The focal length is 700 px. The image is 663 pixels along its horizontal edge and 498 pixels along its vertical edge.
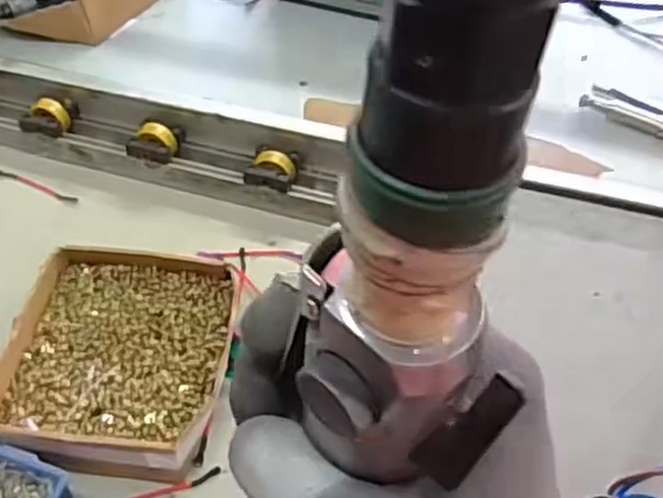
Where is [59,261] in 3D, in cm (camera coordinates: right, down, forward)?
(-27.3, 1.3, 68.5)

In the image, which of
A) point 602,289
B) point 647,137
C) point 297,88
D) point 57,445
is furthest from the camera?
point 297,88

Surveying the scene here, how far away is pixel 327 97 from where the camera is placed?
0.810 meters

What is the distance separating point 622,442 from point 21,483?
0.458m

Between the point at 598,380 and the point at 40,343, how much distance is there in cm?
48.6

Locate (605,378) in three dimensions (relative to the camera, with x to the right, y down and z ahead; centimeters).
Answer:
(21.6, 10.2, 57.5)

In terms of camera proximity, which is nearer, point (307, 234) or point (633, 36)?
point (307, 234)

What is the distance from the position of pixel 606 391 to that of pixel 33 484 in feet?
1.492

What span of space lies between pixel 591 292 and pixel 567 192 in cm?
12.2

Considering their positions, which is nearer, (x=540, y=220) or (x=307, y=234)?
(x=540, y=220)

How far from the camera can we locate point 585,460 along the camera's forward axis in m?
0.519

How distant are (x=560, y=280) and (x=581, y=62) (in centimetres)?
33.8

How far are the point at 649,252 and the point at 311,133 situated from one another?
36.4 cm

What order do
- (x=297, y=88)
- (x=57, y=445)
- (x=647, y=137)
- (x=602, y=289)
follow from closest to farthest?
(x=57, y=445) < (x=602, y=289) < (x=647, y=137) < (x=297, y=88)

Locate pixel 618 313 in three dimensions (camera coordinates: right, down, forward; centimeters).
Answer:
(24.4, 5.4, 61.9)

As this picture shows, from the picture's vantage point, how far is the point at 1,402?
597mm

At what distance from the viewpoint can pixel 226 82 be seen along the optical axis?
82.9 centimetres

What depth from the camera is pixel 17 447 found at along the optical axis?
0.554m

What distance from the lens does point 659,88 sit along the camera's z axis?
0.840 meters

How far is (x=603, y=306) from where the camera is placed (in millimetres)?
625

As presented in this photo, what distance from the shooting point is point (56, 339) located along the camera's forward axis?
0.642m

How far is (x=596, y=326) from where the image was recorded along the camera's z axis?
0.612 metres

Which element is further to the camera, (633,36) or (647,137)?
(633,36)
